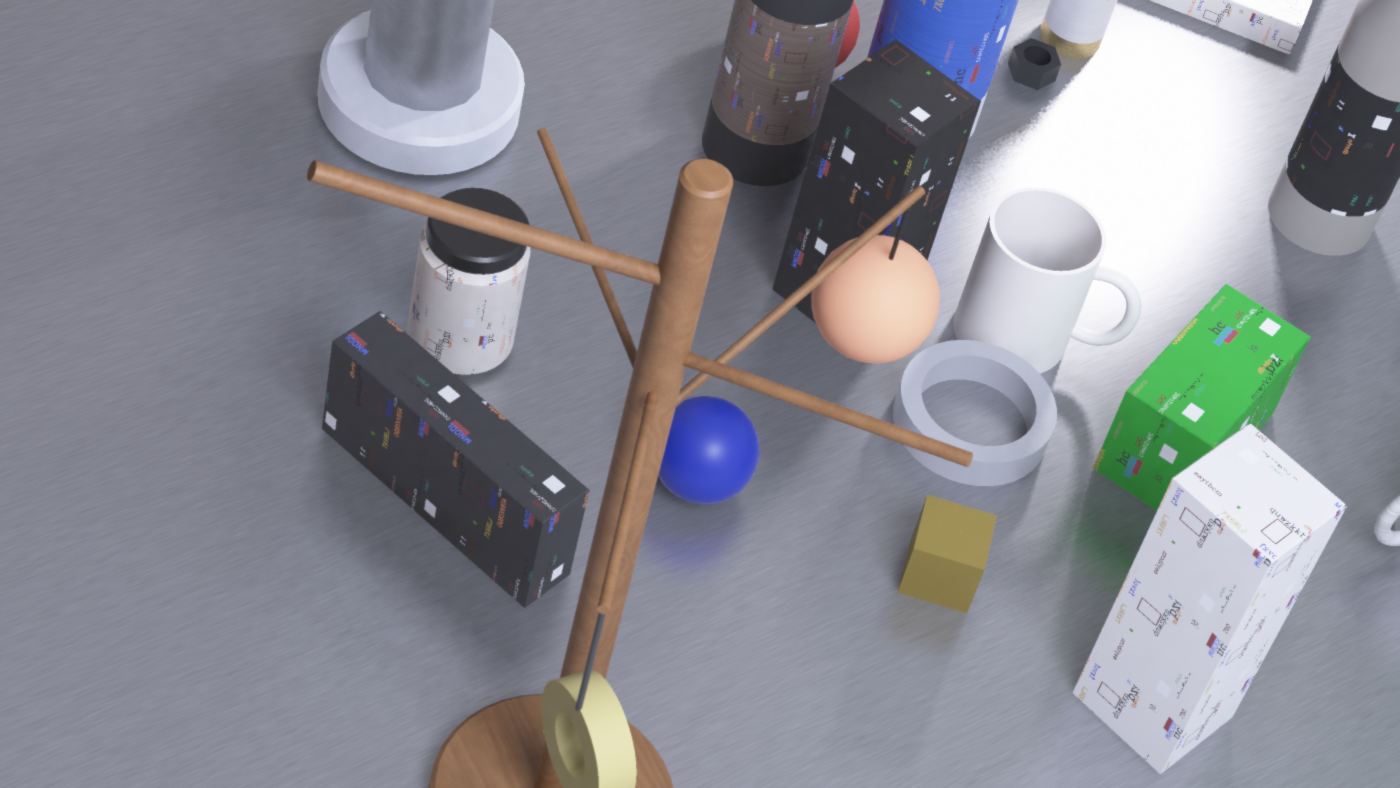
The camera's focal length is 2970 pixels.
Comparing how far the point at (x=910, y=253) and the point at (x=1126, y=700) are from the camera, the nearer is the point at (x=910, y=253).
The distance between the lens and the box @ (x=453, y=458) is 1.74 m.
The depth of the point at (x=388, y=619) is 1.75 m.
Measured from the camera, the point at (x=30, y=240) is 1.89 m away.
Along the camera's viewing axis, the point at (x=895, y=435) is 1.34 m out.
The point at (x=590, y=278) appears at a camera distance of 1.95 m.
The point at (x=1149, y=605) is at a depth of 1.70 m.
